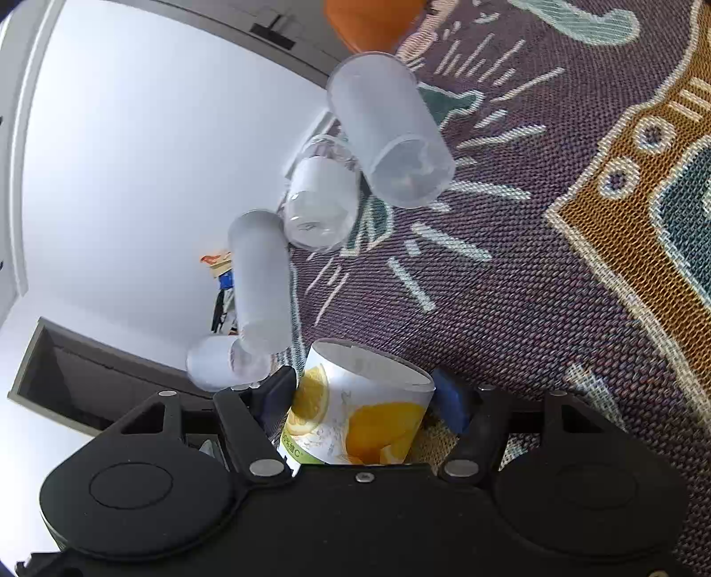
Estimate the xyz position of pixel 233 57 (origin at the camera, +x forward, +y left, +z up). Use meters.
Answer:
(1.207, 0.633, 1.141)

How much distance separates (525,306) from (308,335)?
211mm

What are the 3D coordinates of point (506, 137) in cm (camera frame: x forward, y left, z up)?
(17.0, -8.4, 9.4)

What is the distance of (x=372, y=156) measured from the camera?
194mm

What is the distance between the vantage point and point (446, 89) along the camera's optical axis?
243mm

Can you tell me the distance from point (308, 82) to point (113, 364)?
2.53 metres

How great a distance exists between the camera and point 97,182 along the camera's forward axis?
1413 mm

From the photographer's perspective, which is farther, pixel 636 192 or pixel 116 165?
pixel 116 165

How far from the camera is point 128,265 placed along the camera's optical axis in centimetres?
183.3

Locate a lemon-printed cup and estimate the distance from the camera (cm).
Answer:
(356, 413), 10.9 cm

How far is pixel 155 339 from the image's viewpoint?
2.33 metres

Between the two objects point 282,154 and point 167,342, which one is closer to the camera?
point 282,154

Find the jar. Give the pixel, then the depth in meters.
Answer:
[320, 204], 0.273 meters

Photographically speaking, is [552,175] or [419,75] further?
[419,75]

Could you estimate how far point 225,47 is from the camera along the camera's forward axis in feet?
3.81

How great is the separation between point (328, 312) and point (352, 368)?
0.17 meters

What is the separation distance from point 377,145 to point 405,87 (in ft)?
0.23

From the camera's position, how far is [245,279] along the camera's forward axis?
33.8cm

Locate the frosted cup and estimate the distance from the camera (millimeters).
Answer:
(391, 133), 185 millimeters

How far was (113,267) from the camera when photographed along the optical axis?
1808 mm
